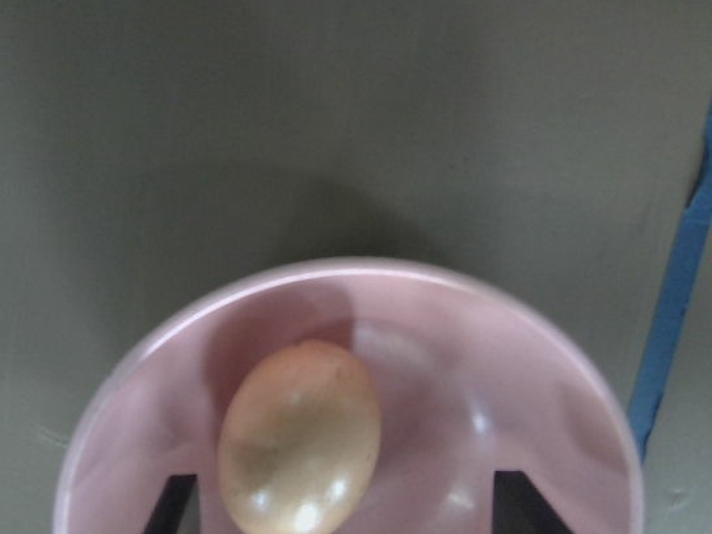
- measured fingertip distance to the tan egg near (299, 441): 2 centimeters
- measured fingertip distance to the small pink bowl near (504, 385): 5 centimeters
